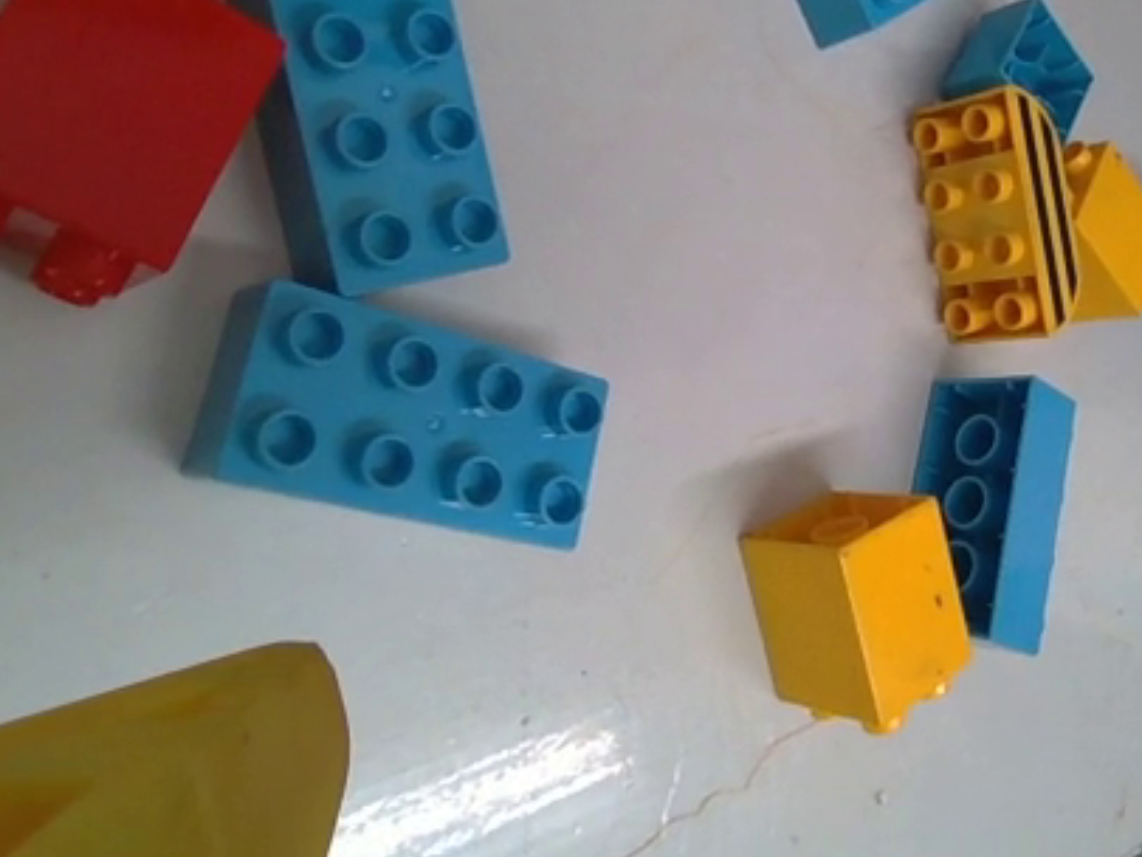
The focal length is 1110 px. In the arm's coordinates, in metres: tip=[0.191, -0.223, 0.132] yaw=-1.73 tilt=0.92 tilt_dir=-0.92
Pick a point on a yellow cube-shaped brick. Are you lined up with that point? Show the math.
Yellow cube-shaped brick: pixel (1123, 238)
Spot straight below the gripper: (272, 596)
Offset right in the picture ~ 0.209 m
Offset up in the picture ~ 0.080 m
Picture right, in the arm's axes = (cos(yaw), sin(yaw)) = (cos(-1.73), sin(-1.73)) = (-0.159, -0.987)
Picture up, in the arm's axes = (-sin(yaw), cos(yaw)) = (0.987, -0.159)
Move = offset right * picture right + offset up * picture up = 0.209 * (-0.159, -0.987) + 0.080 * (0.987, -0.159) = (0.046, -0.219) m
Goal = tip + move = (0.191, -0.223) + (0.046, -0.219) = (0.237, -0.442) m
Length of the move = sqrt(0.046**2 + (-0.219)**2) = 0.224 m
Lined up (within 0.02 m)? 0.224 >= 0.02, so no
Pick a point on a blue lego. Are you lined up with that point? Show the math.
Blue lego: pixel (342, 401)
Spot straight below the gripper: (272, 596)
Offset right in the picture ~ 0.002 m
Offset up in the picture ~ 0.031 m
Picture right, in the arm's axes = (cos(yaw), sin(yaw)) = (cos(-1.73), sin(-1.73)) = (-0.159, -0.987)
Picture up, in the arm's axes = (-sin(yaw), cos(yaw)) = (0.987, -0.159)
Move = offset right * picture right + offset up * picture up = 0.002 * (-0.159, -0.987) + 0.031 * (0.987, -0.159) = (0.030, -0.007) m
Goal = tip + move = (0.191, -0.223) + (0.030, -0.007) = (0.221, -0.230) m
Length of the move = sqrt(0.030**2 + (-0.007)**2) = 0.031 m
Lined up (within 0.02 m)? 0.031 >= 0.02, so no
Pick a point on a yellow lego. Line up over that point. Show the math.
Yellow lego: pixel (855, 590)
Spot straight below the gripper: (272, 596)
Offset right in the picture ~ 0.104 m
Offset up in the picture ~ -0.005 m
Picture right, in the arm's axes = (cos(yaw), sin(yaw)) = (cos(-1.73), sin(-1.73)) = (-0.159, -0.987)
Picture up, in the arm's axes = (-sin(yaw), cos(yaw)) = (0.987, -0.159)
Move = offset right * picture right + offset up * picture up = 0.104 * (-0.159, -0.987) + (-0.005) * (0.987, -0.159) = (-0.021, -0.102) m
Goal = tip + move = (0.191, -0.223) + (-0.021, -0.102) = (0.170, -0.325) m
Length of the move = sqrt((-0.021)**2 + (-0.102)**2) = 0.104 m
Lined up to begin with (within 0.02 m)? 0.104 >= 0.02, so no
